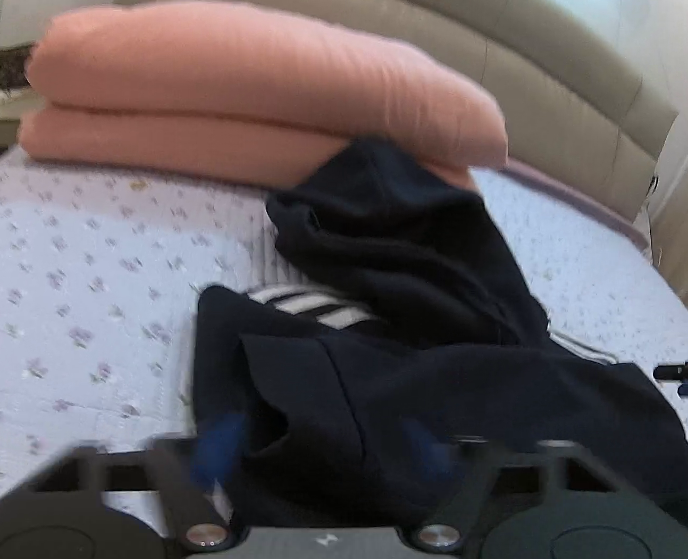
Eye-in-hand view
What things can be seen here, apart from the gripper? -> A dark hoodie, a folded pink quilt, a floral bed cover and a beige headboard.
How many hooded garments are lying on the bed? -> There is one hooded garment on the bed.
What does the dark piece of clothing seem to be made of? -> It seems to be made of soft fabric.
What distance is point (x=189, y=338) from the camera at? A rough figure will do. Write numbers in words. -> ten inches
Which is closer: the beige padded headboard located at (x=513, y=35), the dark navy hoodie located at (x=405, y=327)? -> the dark navy hoodie
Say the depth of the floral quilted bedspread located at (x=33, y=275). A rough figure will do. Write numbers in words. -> nine inches
